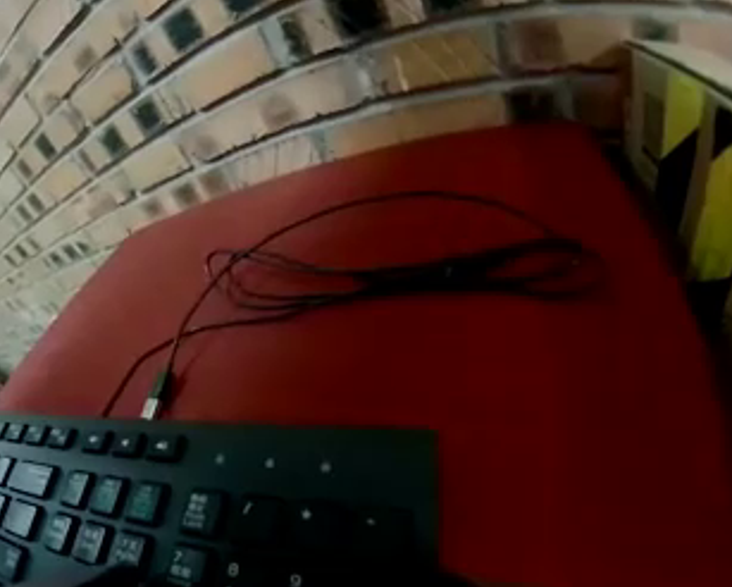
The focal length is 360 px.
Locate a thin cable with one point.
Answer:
[399,273]

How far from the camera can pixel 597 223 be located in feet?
0.687

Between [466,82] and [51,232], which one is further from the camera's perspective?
[51,232]

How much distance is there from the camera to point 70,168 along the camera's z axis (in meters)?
0.471

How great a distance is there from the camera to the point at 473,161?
31.0cm

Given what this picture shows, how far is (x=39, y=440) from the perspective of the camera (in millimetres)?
107

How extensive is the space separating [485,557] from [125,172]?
1.982ft

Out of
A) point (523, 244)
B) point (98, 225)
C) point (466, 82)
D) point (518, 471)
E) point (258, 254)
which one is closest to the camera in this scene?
point (518, 471)

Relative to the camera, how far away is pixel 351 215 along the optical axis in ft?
0.962

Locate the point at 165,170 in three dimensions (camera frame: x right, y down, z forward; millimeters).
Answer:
(-265, -184, 460)

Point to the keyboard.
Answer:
[230,571]

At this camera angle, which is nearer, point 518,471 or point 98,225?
point 518,471

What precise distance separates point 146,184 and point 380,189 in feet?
1.221

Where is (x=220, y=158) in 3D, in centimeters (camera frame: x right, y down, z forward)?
(-17.4, -17.7, 43.9)

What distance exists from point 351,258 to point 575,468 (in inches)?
6.97

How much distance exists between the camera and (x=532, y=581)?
87 millimetres

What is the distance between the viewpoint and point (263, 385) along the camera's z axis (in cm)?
17.9

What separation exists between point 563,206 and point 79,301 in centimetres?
52.1

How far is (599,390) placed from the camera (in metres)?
0.132
